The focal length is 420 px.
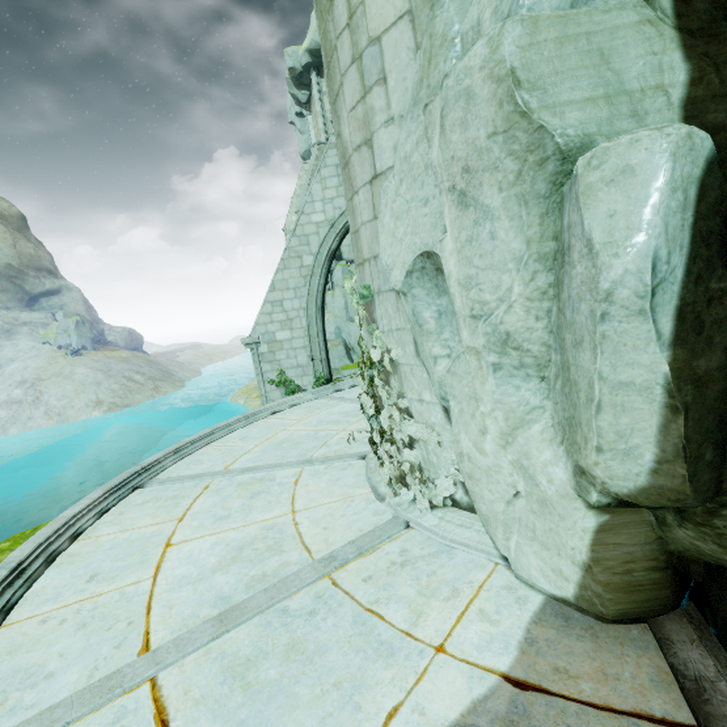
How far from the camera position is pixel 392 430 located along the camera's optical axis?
4.86 metres

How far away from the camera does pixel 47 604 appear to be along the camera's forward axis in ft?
13.9

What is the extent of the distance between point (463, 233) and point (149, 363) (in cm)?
6237

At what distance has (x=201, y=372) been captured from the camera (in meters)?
66.3

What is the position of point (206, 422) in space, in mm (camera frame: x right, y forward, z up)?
(-13333, 36630, -4930)

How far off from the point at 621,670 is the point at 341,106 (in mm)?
5417

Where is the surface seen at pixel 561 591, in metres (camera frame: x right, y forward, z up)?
(1.43, 3.06, -1.64)

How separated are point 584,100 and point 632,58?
0.32m

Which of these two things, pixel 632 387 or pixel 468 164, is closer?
pixel 632 387

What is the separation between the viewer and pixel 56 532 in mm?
5454

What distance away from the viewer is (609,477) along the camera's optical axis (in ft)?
7.13

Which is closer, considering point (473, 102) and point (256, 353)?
point (473, 102)

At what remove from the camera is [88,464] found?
124 feet

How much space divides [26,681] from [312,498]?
2.90 metres

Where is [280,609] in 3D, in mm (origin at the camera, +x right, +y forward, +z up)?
(-667, 3576, -2007)

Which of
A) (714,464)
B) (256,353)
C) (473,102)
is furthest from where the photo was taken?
(256,353)

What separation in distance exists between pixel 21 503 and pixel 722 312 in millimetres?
43167

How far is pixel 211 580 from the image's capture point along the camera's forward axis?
13.6ft

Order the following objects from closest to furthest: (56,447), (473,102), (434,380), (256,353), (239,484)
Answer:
(473,102) → (434,380) → (239,484) → (256,353) → (56,447)

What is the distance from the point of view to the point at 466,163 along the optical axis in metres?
2.53

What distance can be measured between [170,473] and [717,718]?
725cm

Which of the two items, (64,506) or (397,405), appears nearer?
(397,405)

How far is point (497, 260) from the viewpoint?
2.56 meters
